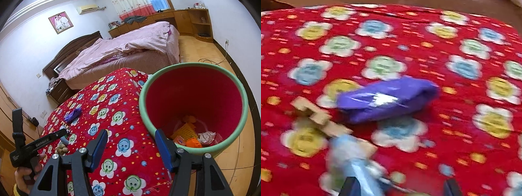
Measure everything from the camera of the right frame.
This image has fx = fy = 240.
### Can the hand, opened 0.018 metres, get around the purple wrapper at pixel x=387, y=99?
A) No
B) Yes
A

### Work out how long the purple wrapper at pixel x=387, y=99 is.
A) 0.131 metres
B) 0.079 metres
B

